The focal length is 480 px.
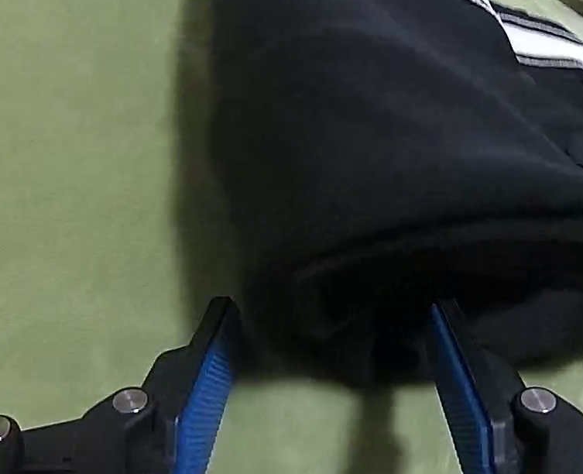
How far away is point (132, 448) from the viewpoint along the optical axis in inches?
2.83

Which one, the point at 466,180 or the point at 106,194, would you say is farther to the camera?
the point at 106,194

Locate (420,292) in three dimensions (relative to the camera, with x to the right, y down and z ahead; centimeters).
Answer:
(3.3, 1.5, 11.9)

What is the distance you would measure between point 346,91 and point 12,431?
109mm

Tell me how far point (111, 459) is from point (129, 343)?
0.159ft

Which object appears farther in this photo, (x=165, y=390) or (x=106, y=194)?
(x=106, y=194)

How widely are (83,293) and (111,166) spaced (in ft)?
0.145

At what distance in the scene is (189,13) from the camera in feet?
0.672

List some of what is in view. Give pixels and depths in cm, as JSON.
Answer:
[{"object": "black pants", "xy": [388, 116], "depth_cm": 11.4}]

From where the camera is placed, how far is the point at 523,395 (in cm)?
7.6

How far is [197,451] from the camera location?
0.082 m

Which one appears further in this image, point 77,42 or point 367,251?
point 77,42

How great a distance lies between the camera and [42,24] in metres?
0.165

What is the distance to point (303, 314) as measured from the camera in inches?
4.58

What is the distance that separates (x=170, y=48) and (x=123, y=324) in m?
0.123

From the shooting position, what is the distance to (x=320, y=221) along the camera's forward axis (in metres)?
0.107

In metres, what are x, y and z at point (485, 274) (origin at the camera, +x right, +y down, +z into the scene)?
(0.052, 0.011, 0.121)

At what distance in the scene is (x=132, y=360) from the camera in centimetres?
11.1
